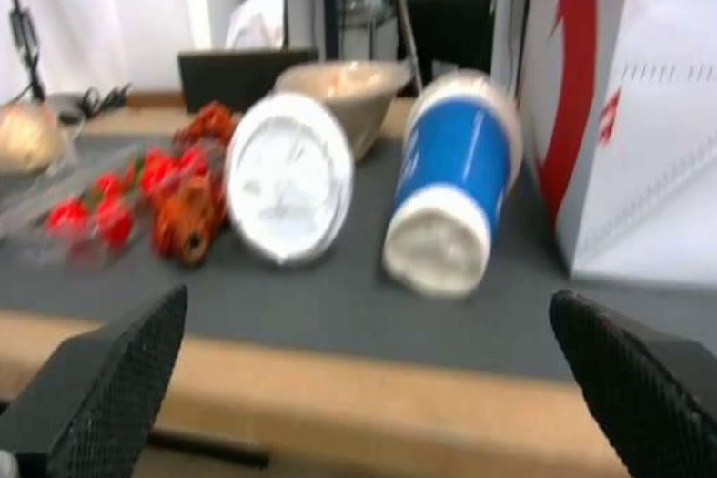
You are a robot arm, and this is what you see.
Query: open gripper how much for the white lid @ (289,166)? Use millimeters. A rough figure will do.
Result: To fit around the white lid @ (289,166), the fingers should spread 86 millimeters.
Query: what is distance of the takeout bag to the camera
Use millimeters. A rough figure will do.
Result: The distance between the camera and the takeout bag comes out to 234 millimeters.
